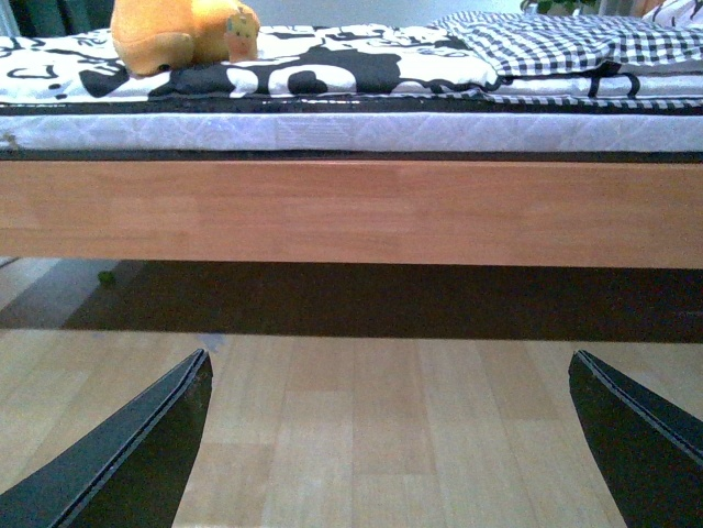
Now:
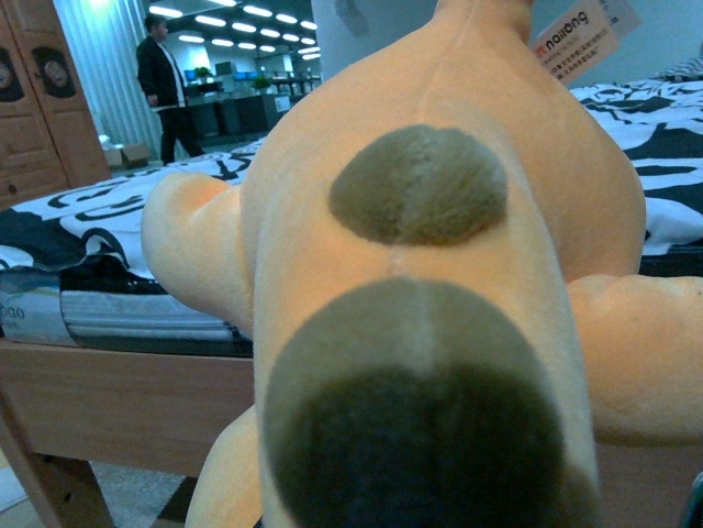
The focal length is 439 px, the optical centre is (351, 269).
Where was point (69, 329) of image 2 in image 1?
out of view
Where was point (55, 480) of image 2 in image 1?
out of view
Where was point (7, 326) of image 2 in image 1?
out of view
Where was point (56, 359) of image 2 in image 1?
out of view
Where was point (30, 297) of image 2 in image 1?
out of view
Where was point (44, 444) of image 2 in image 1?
out of view
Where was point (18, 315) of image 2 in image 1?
out of view
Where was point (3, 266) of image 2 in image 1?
out of view
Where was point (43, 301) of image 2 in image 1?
out of view
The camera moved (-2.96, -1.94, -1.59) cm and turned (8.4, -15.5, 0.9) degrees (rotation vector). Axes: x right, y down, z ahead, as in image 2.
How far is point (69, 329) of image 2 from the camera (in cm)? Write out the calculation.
In image 1: out of view, so can't triangulate
Depth ≈ 44.1 cm
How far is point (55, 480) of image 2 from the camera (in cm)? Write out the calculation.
In image 1: out of view, so can't triangulate
Depth ≈ 56.3 cm
